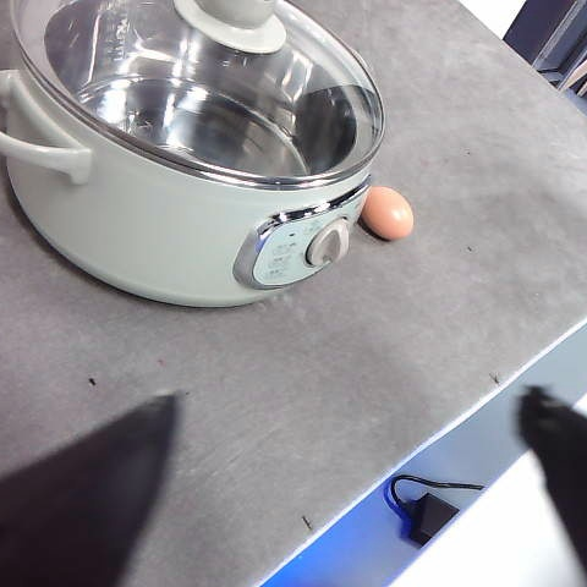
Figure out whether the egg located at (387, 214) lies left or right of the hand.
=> Right.
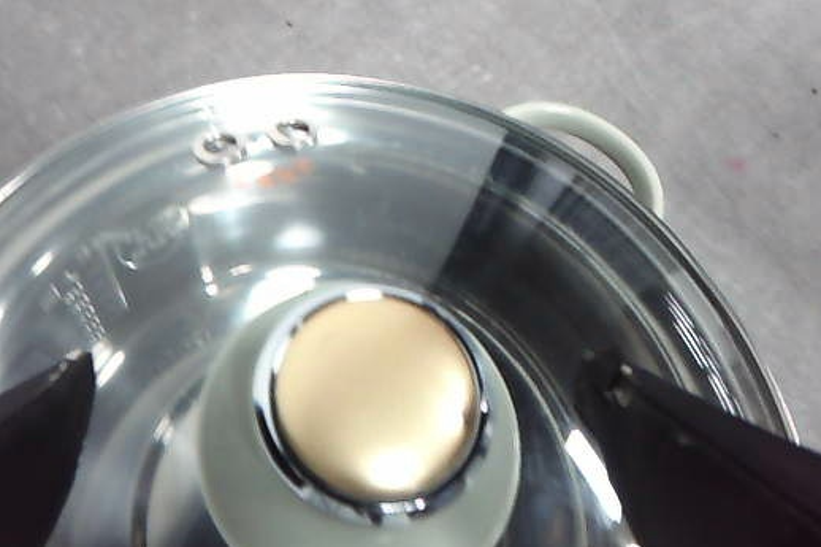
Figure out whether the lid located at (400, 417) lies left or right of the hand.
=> Right.
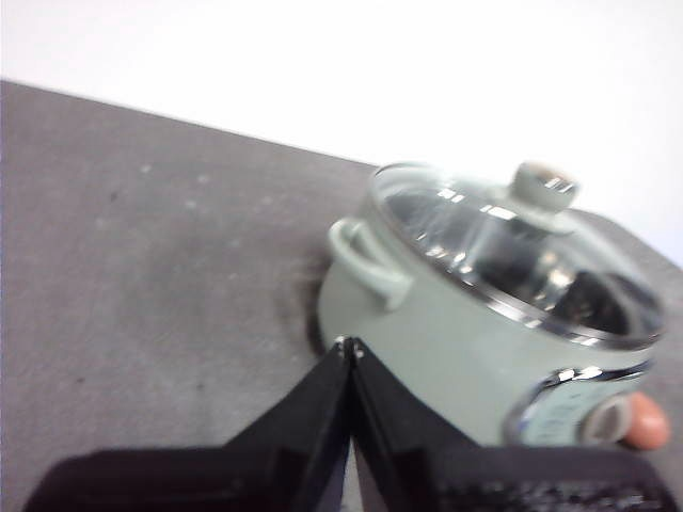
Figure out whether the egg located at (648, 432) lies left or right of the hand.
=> Right.
